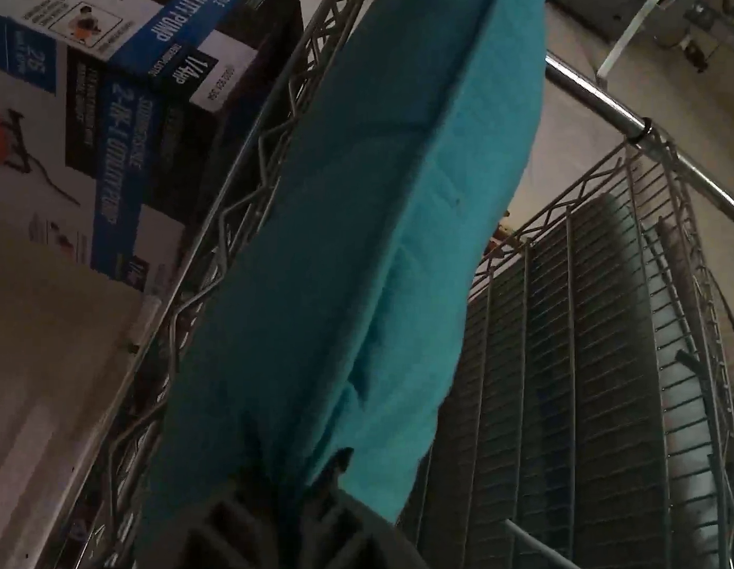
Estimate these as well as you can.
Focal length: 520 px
which farther point (492, 512) vs point (704, 378): Point (492, 512)
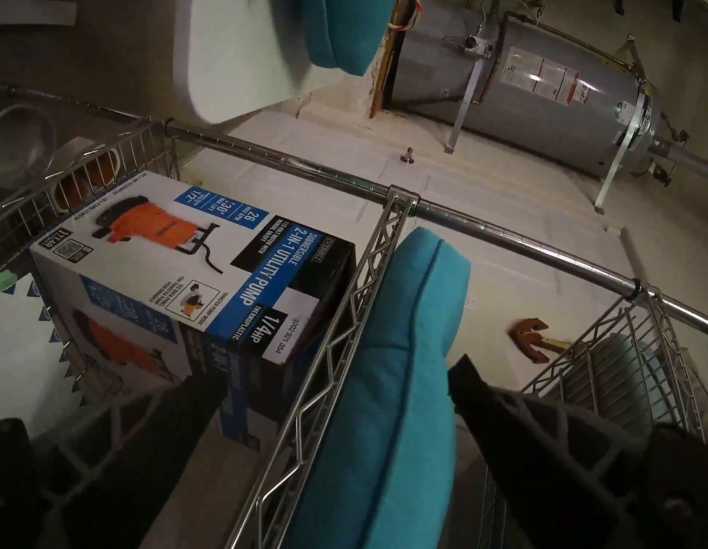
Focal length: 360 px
which farther the cushion at pixel (396, 412) vs point (280, 117): Point (280, 117)
